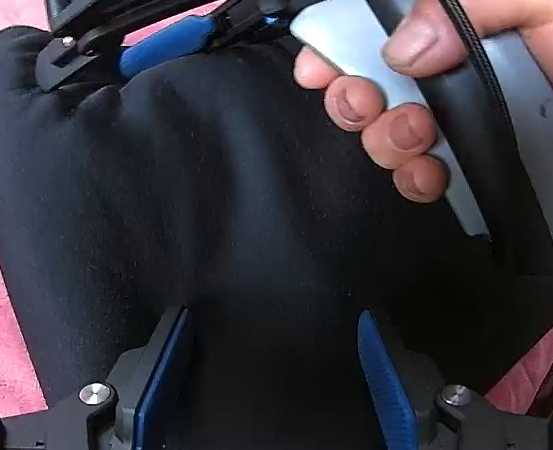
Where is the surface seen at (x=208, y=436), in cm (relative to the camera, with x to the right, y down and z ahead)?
(-2.1, 6.6, 11.6)

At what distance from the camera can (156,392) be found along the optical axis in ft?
0.28

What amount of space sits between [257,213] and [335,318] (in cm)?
4.5

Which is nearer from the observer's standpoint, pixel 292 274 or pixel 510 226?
pixel 510 226

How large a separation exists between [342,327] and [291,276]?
0.081 ft

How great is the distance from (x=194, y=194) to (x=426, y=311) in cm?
9.1

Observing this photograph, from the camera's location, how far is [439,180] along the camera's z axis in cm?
10.6

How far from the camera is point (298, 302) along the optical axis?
0.446 feet

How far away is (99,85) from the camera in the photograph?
6.10 inches

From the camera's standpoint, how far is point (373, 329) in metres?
0.11

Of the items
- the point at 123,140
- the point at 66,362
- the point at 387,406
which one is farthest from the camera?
the point at 123,140

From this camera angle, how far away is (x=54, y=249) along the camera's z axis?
4.80 inches

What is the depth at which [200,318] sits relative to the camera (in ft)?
0.42

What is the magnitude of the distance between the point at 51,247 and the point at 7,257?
2.6 centimetres

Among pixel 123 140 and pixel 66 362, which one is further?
pixel 123 140

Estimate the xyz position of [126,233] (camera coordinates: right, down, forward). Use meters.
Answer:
(-0.050, 0.003, 0.131)

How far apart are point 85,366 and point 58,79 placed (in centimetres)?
11.1

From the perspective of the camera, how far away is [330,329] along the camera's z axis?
0.14 meters

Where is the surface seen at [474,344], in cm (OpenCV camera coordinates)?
(6.9, 4.3, 12.9)

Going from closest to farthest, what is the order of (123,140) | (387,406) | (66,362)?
(387,406), (66,362), (123,140)

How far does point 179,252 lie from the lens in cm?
13.4

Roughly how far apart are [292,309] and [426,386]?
60 mm

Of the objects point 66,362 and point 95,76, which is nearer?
point 66,362
